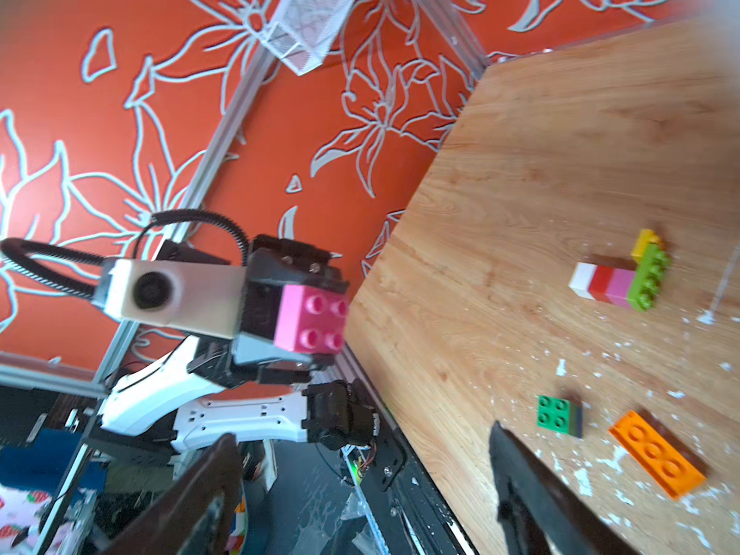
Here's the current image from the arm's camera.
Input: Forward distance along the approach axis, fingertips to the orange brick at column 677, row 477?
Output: In the gripper's forward direction, the gap from the tips to the orange brick at column 677, row 477 measures 10.8 cm.
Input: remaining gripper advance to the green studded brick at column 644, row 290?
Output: The along-axis distance from the fingertips to the green studded brick at column 644, row 290 works out to 22.9 cm.
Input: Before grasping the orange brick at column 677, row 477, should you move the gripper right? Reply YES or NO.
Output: YES.
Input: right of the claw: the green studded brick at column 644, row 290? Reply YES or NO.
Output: YES.
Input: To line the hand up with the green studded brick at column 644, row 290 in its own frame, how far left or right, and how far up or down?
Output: The alignment correction needed for the green studded brick at column 644, row 290 in the tool frame is 29.7 cm right and 7.8 cm down.
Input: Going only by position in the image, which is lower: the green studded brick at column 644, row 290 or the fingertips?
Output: The fingertips are lower in the image.
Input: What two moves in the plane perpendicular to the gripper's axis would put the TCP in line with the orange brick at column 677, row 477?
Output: To center the orange brick at column 677, row 477 on the tool axis, the gripper moves 27.3 cm right and 18.5 cm down.
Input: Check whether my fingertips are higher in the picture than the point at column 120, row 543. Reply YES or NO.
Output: YES.
